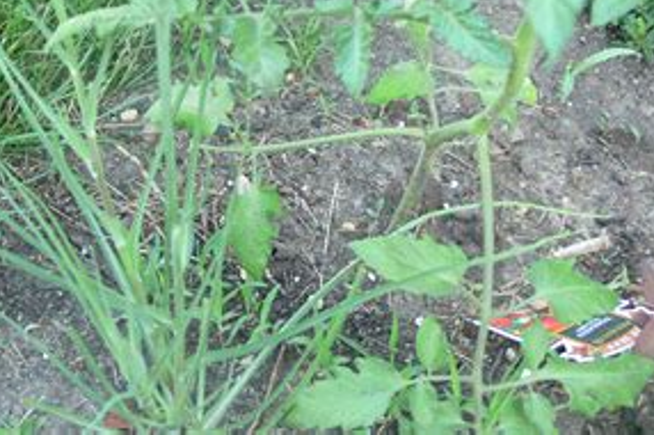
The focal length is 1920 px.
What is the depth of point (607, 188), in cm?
90.2
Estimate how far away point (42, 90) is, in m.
0.94
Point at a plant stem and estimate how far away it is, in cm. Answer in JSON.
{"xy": [314, 140], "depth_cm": 80.4}
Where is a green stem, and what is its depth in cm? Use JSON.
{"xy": [67, 44], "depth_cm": 74.9}
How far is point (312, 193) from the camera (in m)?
0.91
